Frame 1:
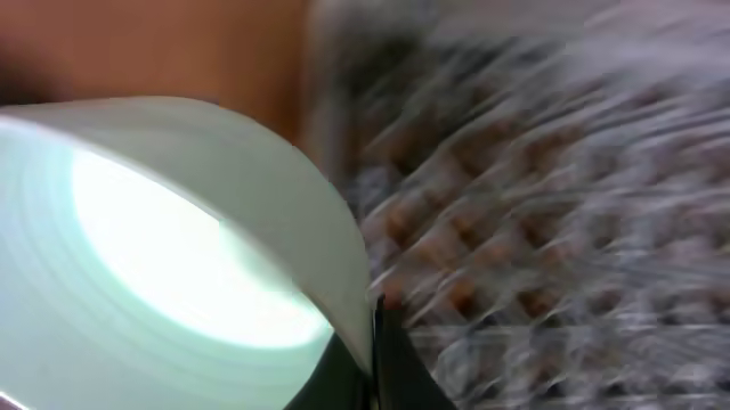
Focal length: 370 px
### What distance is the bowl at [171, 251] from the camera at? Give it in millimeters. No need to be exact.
134mm

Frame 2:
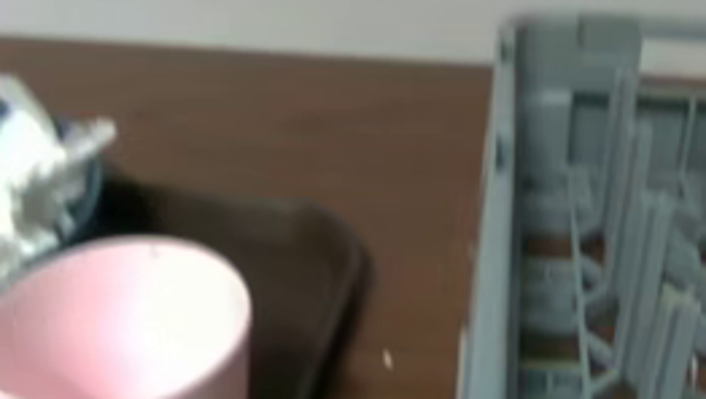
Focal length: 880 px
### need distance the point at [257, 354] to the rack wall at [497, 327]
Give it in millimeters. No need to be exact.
160mm

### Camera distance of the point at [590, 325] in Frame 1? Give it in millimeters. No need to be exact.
284mm

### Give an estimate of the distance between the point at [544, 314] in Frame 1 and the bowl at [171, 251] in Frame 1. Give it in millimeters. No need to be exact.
264mm

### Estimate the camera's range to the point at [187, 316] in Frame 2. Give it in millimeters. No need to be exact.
290mm

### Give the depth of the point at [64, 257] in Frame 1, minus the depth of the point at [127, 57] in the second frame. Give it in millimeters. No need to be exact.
-506mm

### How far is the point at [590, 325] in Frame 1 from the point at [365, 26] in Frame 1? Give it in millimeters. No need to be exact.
288mm

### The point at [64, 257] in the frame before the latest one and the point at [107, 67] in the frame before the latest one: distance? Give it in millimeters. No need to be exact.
195mm

